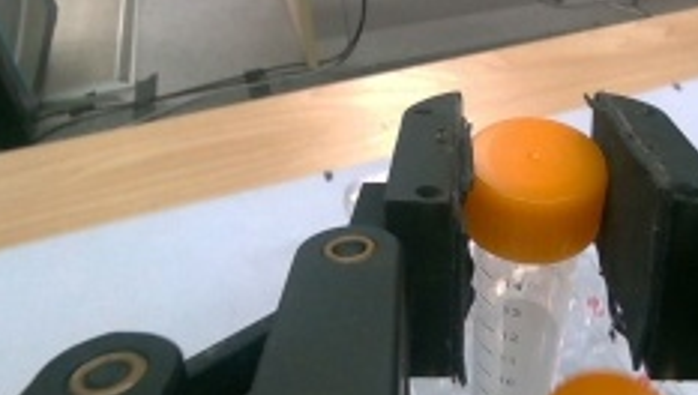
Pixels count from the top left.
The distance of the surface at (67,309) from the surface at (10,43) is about one hundred thirty-four centimetres.
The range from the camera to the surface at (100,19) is one hundred ninety-six centimetres.
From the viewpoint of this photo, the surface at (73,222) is thirty-four centimetres away.
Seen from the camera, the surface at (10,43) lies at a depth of one hundred forty-three centimetres.
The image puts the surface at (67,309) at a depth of twenty-eight centimetres.
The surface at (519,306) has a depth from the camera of ten centimetres.
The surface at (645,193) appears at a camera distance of eight centimetres.
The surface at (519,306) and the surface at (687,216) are three centimetres apart.
